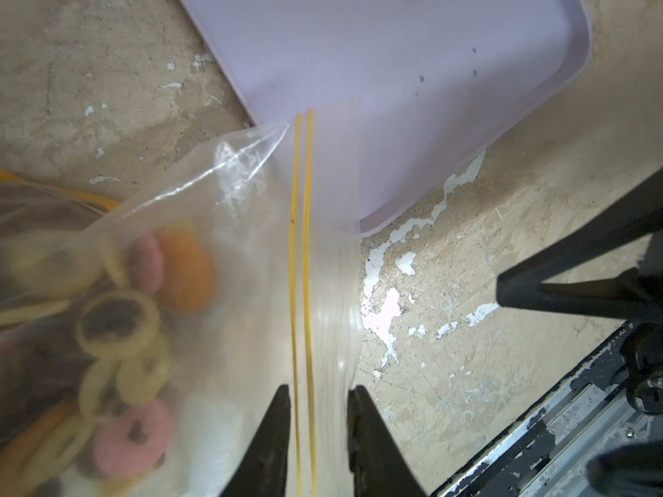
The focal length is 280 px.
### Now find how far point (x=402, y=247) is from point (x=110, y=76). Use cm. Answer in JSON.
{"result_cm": 19.0}

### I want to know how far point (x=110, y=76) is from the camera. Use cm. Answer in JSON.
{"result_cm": 13.7}

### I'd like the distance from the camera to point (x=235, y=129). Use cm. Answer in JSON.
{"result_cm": 15.7}

